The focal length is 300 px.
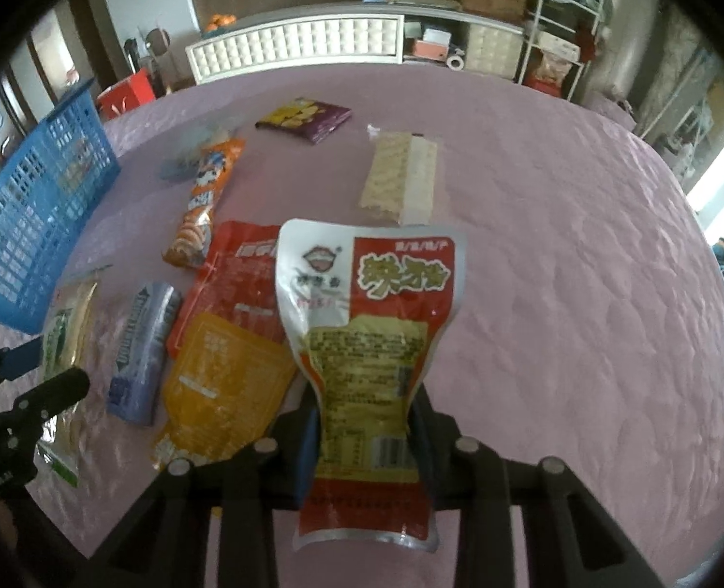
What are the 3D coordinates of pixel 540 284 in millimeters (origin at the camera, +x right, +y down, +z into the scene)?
(101, -7, 145)

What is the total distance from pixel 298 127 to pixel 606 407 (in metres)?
0.29

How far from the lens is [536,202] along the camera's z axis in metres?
0.17

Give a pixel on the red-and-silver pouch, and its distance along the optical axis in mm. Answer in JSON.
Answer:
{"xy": [369, 333], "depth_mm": 119}

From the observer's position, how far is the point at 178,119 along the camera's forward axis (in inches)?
10.76

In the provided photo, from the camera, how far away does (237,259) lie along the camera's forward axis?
0.15m

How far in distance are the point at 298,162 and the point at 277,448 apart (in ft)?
0.62

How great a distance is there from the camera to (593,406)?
4.36 inches

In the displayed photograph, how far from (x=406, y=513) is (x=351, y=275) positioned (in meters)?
0.10

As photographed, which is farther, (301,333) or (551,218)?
(551,218)

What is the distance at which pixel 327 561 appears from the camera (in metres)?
0.09

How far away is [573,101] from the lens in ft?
3.31

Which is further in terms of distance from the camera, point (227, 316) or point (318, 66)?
point (318, 66)

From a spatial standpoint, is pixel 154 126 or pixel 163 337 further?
pixel 154 126

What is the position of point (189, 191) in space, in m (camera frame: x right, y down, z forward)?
(-0.136, -0.083, 0.195)

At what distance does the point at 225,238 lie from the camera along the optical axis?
0.529 ft

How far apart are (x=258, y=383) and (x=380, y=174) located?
5.30 inches

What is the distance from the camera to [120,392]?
0.351ft
